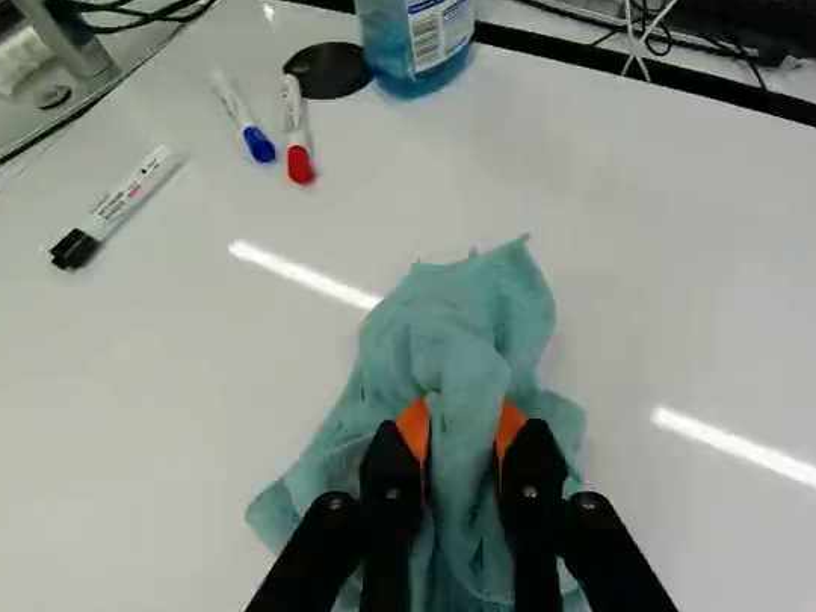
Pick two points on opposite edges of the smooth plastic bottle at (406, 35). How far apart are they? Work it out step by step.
Physical size ≈ 9.3 cm
Opposite edges: (363, 35), (470, 35)
Apparent size = 470 - 363 = 107 px
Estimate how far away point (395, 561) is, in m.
0.102
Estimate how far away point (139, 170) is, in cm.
27.5
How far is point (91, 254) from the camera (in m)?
0.258
